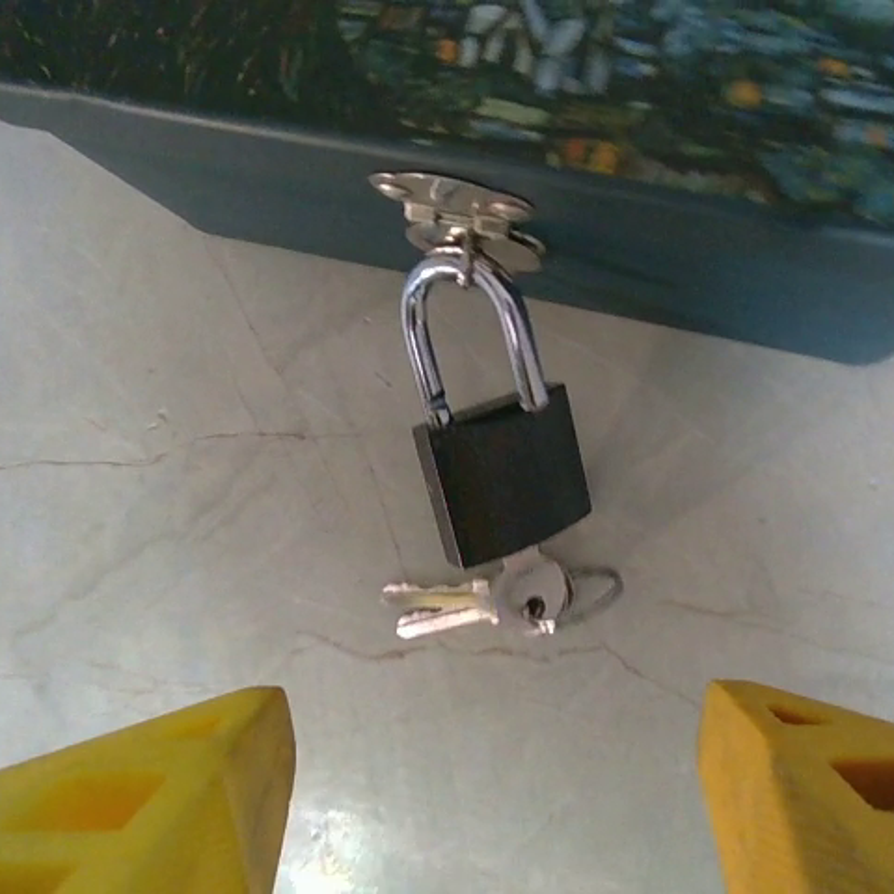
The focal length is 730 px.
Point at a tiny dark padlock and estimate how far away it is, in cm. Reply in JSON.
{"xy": [500, 460], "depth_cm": 13.5}
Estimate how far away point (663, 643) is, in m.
0.154
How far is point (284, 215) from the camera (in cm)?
13.6
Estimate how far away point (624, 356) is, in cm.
15.8
